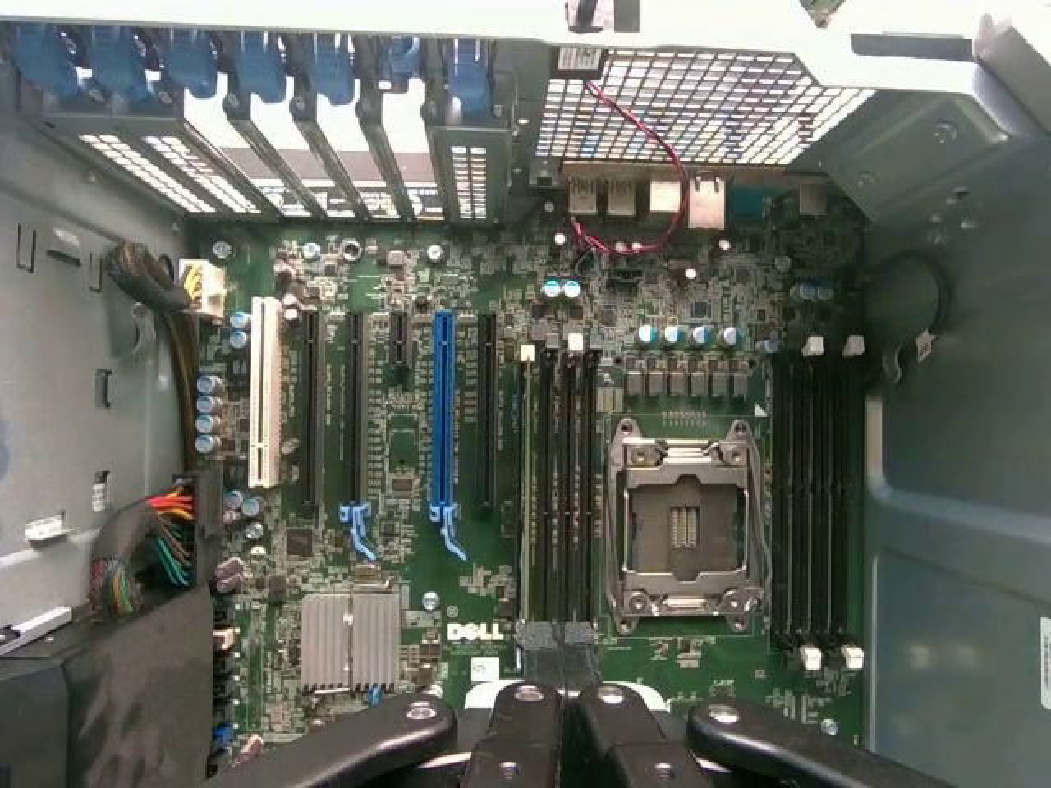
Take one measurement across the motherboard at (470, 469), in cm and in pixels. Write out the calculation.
Actual span ≈ 31.0 cm
Opposite edges: (224, 472), (859, 466)
Apparent span = √((859 - 224)² + (472 - 466)²) = 635 px
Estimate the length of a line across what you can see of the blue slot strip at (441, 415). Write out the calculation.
Actual span ≈ 11.0 cm
Opposite edges: (436, 312), (448, 548)
Apparent span = √((448 - 436)² + (548 - 312)²) = 236 px
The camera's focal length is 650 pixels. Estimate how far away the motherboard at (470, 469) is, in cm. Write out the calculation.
Depth = focal length × actual span / apparent span = 650 × 31.0 / 635 = 31.7 cm
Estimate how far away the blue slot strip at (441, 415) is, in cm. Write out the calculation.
Depth = focal length × actual span / apparent span = 650 × 11.0 / 236 = 30.3 cm
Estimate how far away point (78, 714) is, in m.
0.191
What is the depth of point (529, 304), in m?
0.317
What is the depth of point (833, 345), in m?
0.313
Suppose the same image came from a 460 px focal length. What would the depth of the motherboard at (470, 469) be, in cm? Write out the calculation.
Depth = focal length × actual span / apparent span = 460 × 31.0 / 635 = 22.5 cm
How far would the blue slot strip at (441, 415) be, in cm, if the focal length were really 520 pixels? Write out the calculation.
Depth = focal length × actual span / apparent span = 520 × 11.0 / 236 = 24.2 cm
